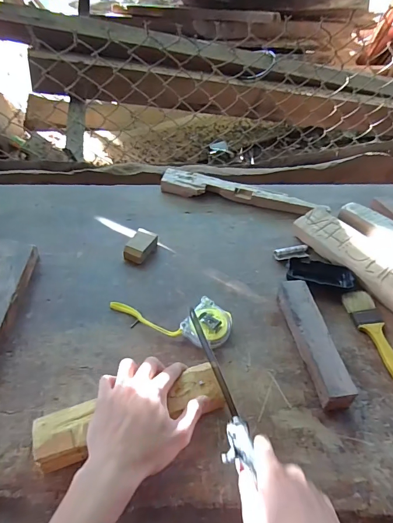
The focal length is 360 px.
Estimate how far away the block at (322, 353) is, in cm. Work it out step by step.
Edges: (290, 281), (343, 408)
Actual size ~ 20.4 cm
Size in pixels = sqrt((343 - 290)**2 + (408 - 281)**2) = 138 px
Depth = focal length * actual size / size in pixels = 360 * 20.4 / 138 = 53.2 cm
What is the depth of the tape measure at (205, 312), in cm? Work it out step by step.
Edges: (111, 301), (224, 343)
Actual size ~ 18.6 cm
Size in pixels = sqrt((224 - 111)**2 + (343 - 301)**2) = 121 px
Depth = focal length * actual size / size in pixels = 360 * 18.6 / 121 = 55.3 cm
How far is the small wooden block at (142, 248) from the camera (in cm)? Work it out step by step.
Edges: (152, 232), (127, 262)
Actual size ~ 7.0 cm
Size in pixels = sqrt((152 - 127)**2 + (262 - 232)**2) = 39 px
Depth = focal length * actual size / size in pixels = 360 * 7.0 / 39 = 64.6 cm
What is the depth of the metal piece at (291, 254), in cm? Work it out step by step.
Edges: (273, 255), (308, 249)
Actual size ~ 6.7 cm
Size in pixels = sqrt((308 - 273)**2 + (255 - 249)**2) = 36 px
Depth = focal length * actual size / size in pixels = 360 * 6.7 / 36 = 67.0 cm
